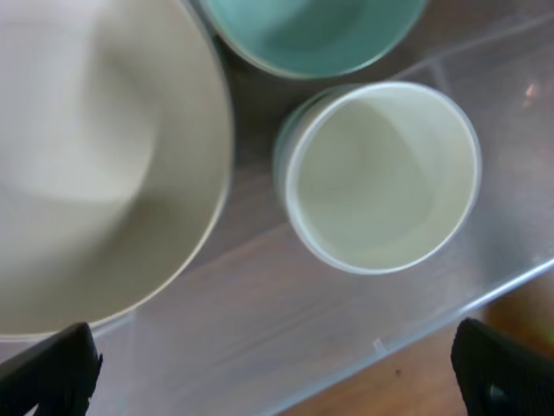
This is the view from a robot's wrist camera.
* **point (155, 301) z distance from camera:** 28.5 centimeters.
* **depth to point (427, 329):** 33.2 centimeters.
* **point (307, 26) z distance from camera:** 22.6 centimeters.
